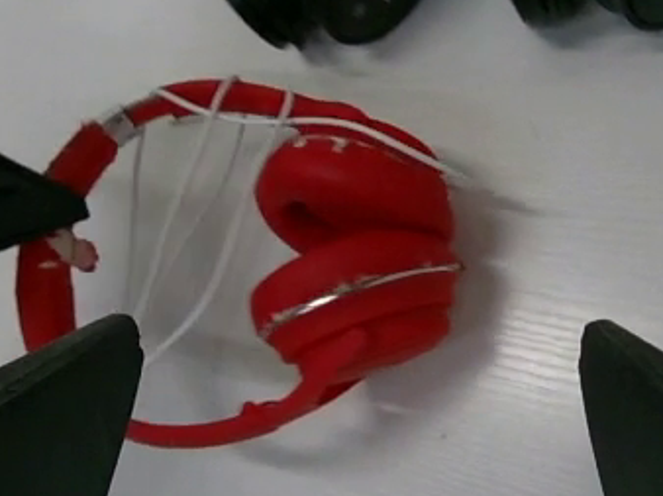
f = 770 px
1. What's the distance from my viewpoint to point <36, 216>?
35.5cm.
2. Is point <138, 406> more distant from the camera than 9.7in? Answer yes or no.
Yes.
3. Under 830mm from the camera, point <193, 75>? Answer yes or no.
Yes.
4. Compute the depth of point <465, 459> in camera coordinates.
34.0cm.
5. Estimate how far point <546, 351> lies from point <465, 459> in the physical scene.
6.0cm.
